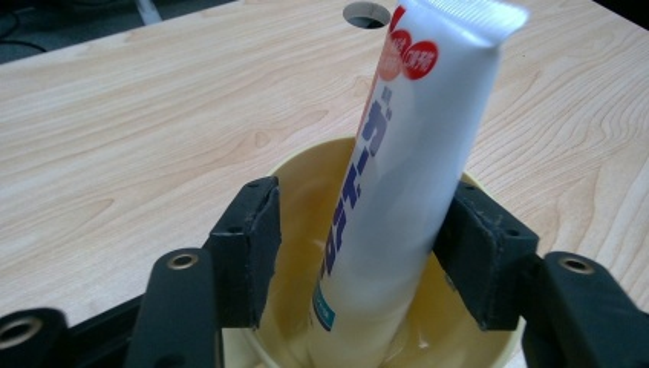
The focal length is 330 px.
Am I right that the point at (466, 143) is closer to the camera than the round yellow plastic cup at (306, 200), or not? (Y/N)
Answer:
Y
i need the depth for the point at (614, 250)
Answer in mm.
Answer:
roughly 212 mm
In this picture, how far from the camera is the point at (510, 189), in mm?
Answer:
roughly 233 mm
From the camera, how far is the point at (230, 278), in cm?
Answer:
roughly 7.4 cm
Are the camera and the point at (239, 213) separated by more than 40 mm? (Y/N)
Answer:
Y
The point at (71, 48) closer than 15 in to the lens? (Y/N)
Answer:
Y
